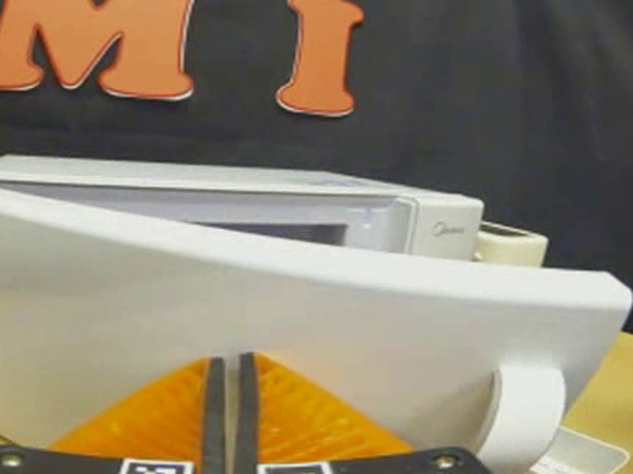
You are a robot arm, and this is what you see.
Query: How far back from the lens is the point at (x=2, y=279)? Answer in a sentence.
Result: Along the camera's viewing axis, the point at (x=2, y=279) is 8.0 in out.
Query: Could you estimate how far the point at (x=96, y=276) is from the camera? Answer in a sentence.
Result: The point at (x=96, y=276) has a depth from the camera of 7.3 in.
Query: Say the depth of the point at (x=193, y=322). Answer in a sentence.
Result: Relative to the camera, the point at (x=193, y=322) sits at a depth of 7.2 in.
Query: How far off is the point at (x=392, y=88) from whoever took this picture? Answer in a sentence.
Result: Along the camera's viewing axis, the point at (x=392, y=88) is 35.8 in out.
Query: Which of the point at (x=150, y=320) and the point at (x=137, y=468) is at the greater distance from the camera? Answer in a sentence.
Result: Of the point at (x=150, y=320) and the point at (x=137, y=468), the one sitting further away is the point at (x=150, y=320).
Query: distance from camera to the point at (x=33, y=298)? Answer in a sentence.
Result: Looking through the camera, the point at (x=33, y=298) is about 7.9 in away.
